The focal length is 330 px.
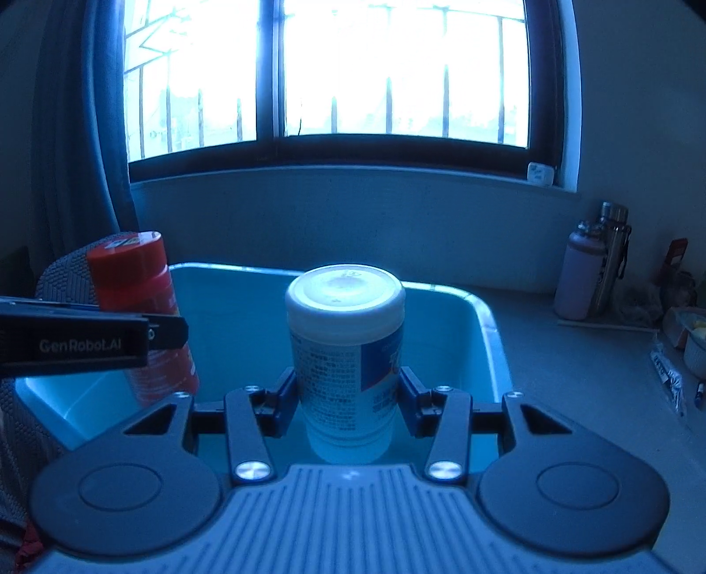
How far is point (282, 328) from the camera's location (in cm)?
30.8

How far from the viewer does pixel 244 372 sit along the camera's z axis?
0.34 metres

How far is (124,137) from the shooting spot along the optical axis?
26.31 inches

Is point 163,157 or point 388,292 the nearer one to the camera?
point 388,292

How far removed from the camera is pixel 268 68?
0.67 meters

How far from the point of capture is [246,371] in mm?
334

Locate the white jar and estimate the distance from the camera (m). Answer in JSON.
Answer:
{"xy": [347, 353], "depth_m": 0.103}

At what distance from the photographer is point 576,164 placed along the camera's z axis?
20.86 inches

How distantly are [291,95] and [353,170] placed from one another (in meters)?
0.32

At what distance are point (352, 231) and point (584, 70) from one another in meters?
0.64

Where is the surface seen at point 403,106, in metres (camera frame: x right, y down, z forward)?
(0.129, -0.469, 0.712)

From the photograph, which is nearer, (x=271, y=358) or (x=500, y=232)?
(x=271, y=358)

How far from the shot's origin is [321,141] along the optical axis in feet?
2.54

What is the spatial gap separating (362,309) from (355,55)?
0.83 meters

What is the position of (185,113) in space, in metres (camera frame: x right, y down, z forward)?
(-0.511, -0.563, 0.804)

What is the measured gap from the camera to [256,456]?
6.1 centimetres

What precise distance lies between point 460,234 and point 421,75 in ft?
1.36

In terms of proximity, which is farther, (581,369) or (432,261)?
(432,261)
